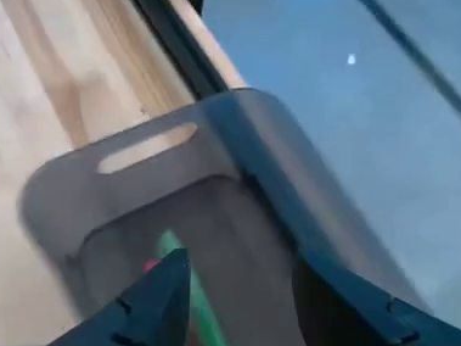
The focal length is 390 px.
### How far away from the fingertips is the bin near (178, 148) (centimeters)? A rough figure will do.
18

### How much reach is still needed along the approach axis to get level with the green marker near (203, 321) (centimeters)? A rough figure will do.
9

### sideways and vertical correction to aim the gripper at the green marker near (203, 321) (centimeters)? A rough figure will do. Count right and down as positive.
[-1, 9]

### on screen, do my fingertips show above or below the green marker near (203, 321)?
above

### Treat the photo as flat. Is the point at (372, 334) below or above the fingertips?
below

